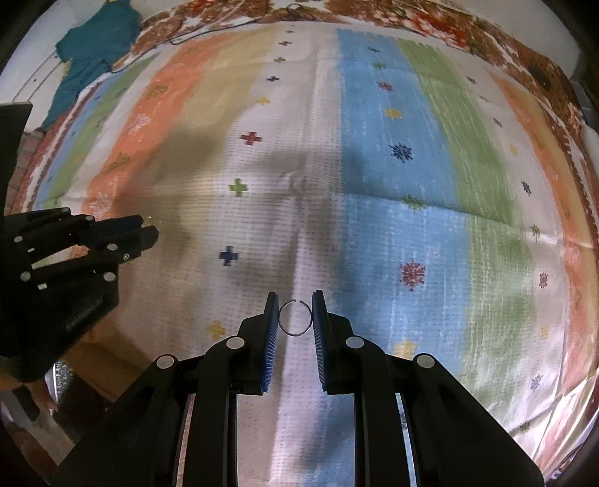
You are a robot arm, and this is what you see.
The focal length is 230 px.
the surface at column 206, row 273 range from camera: 0.17 m
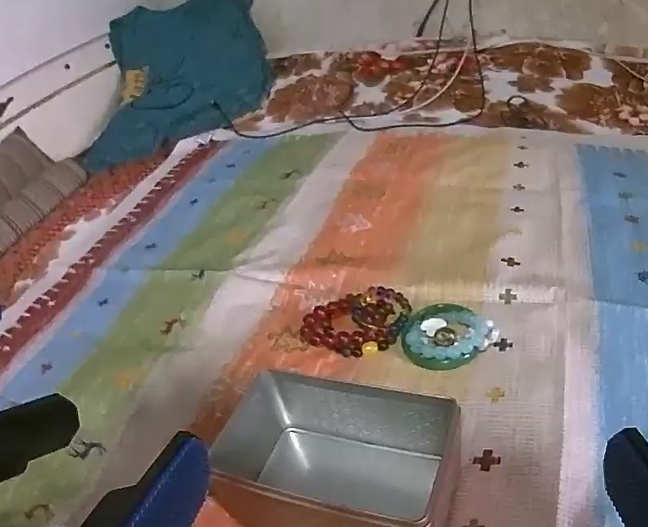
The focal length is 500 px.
the surface at column 579, row 480 range from camera: 0.27 m
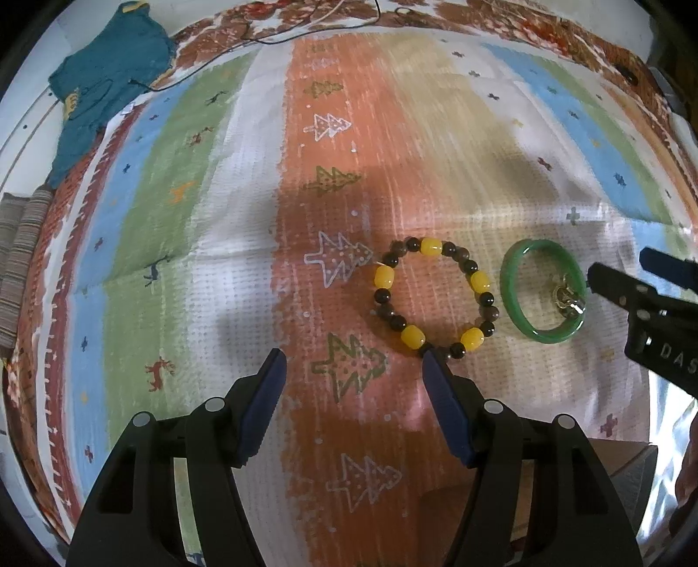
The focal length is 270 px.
the surface at column 545, row 240 range from camera: 0.16 m
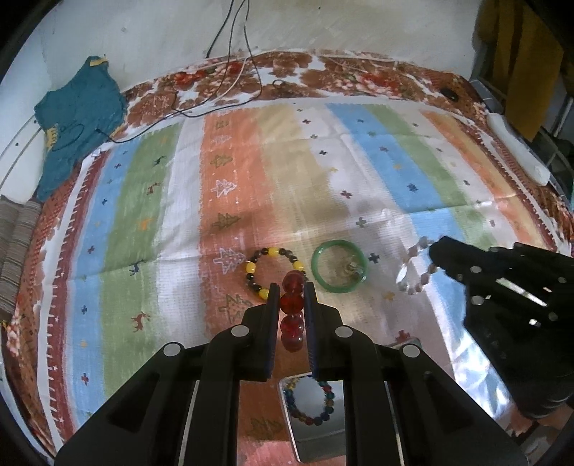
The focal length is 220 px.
the surface at column 438, row 296 range from camera: 0.25 m
